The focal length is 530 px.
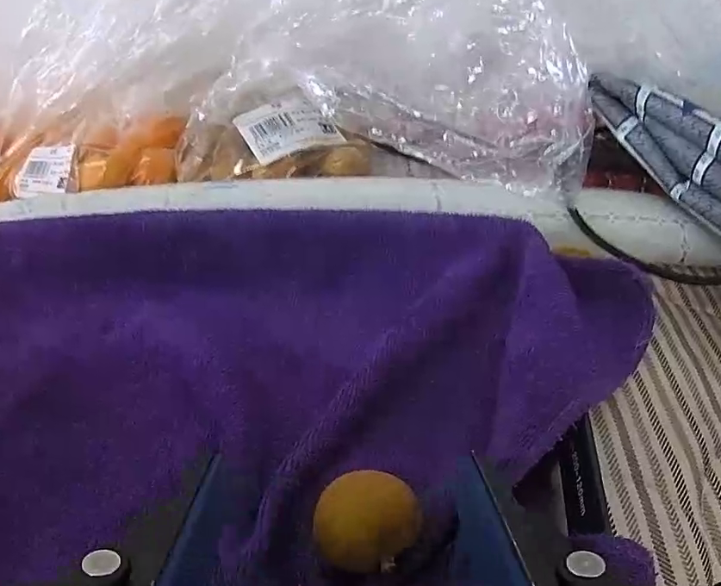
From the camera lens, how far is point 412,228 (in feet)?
0.66

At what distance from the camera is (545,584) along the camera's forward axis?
0.07 m

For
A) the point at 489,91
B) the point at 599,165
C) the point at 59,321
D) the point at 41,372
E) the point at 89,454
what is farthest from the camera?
the point at 599,165

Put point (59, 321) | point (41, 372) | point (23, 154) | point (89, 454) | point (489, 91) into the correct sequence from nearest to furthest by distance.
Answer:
point (89, 454) < point (41, 372) < point (59, 321) < point (489, 91) < point (23, 154)

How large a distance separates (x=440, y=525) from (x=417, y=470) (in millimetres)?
19

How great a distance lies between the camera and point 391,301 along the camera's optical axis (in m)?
0.19

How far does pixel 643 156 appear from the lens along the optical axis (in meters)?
0.23

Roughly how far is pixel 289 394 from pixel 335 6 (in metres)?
0.22

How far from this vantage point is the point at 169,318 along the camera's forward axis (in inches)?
7.99

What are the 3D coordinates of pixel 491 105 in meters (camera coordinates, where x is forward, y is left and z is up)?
(0.229, -0.060, 0.086)

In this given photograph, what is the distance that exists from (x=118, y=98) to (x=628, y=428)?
0.34 m

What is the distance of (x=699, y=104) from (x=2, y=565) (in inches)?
13.50

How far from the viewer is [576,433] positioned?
0.13 metres

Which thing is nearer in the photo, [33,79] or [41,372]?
[41,372]

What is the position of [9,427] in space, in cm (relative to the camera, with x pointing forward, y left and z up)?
(16.4, 13.2, -4.9)

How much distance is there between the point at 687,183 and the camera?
0.716 ft

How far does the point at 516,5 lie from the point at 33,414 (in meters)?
0.26

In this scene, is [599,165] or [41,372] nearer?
[41,372]

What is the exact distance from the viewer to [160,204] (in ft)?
0.72

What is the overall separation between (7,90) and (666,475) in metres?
0.47

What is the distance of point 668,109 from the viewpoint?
21.1cm

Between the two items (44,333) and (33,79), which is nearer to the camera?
(44,333)

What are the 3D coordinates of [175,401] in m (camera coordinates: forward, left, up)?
(0.172, 0.063, -0.037)
